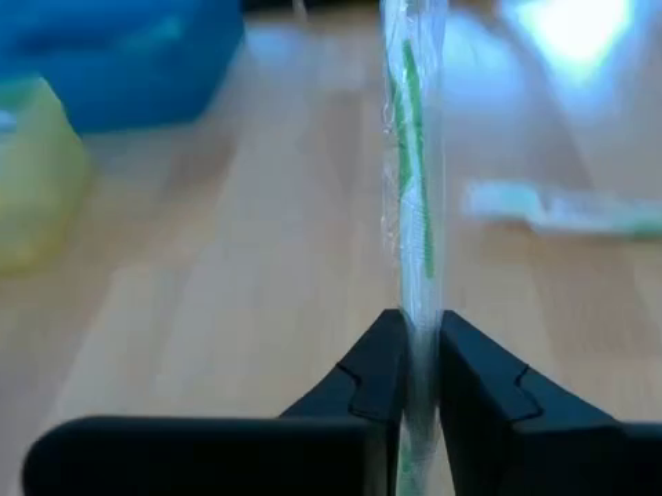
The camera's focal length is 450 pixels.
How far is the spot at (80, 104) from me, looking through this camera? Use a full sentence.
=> The range from the camera to the spot at (80, 104) is 14.9 in.
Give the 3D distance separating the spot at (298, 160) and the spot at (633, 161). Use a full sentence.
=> Taking depth into account, the spot at (298, 160) and the spot at (633, 161) are 8.5 in apart.
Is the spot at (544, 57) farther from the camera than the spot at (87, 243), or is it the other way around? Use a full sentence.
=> In this photo, of the spot at (544, 57) and the spot at (87, 243), the more distant one is the spot at (544, 57).
